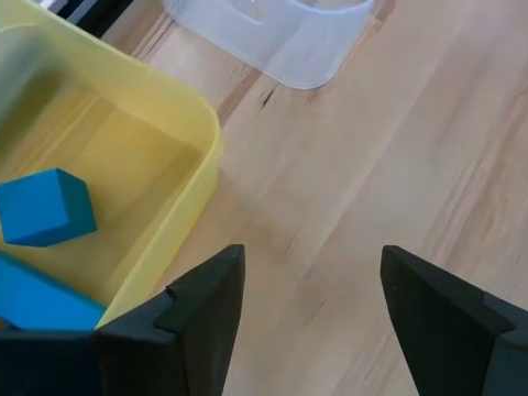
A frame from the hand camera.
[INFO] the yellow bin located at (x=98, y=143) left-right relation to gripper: left
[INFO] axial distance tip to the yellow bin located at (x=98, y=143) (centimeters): 10.5
